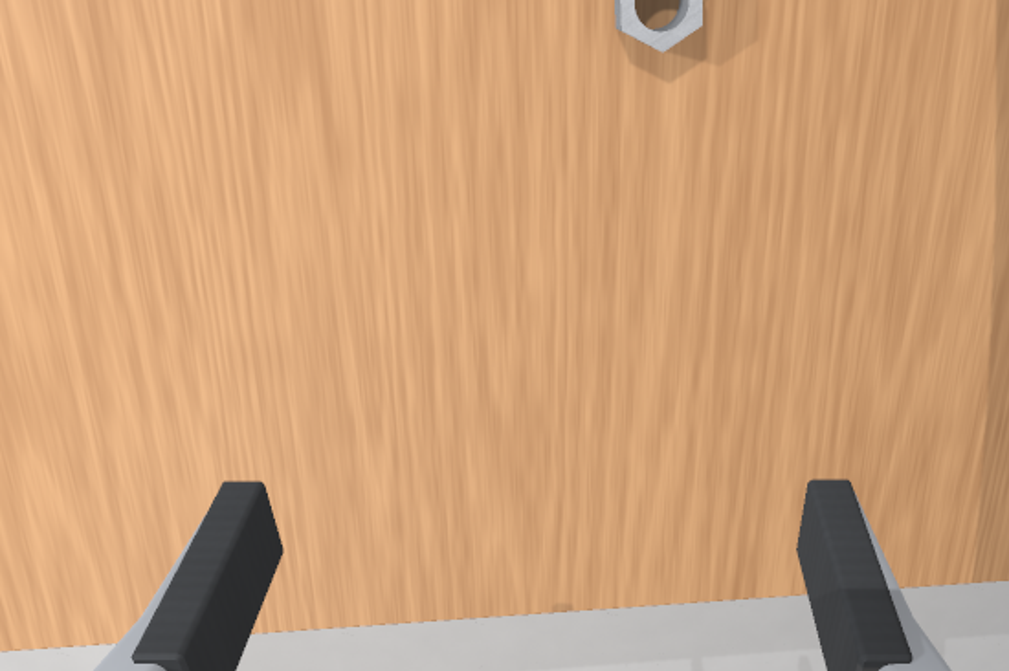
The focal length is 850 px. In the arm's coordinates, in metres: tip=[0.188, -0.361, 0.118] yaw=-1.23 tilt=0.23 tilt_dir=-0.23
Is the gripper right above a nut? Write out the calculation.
Nut: pixel (687, 0)
Spot straight below the gripper: (508, 211)
Error right in the picture ~ 0.057 m
Error up in the picture ~ 0.069 m
Picture right, in the arm's axes = (cos(yaw), sin(yaw)) = (cos(-1.23), sin(-1.23)) = (0.334, -0.942)
Picture up, in the arm's axes = (-sin(yaw), cos(yaw)) = (0.942, 0.334)
Move = error right * picture right + error up * picture up = 0.057 * (0.334, -0.942) + 0.069 * (0.942, 0.334) = (0.084, -0.031) m
New position = tip + move = (0.188, -0.361) + (0.084, -0.031) = (0.272, -0.392) m
Length of the move = sqrt(0.084**2 + (-0.031)**2) = 0.090 m
Lined up (within 0.02 m)? 0.090 >= 0.02, so no
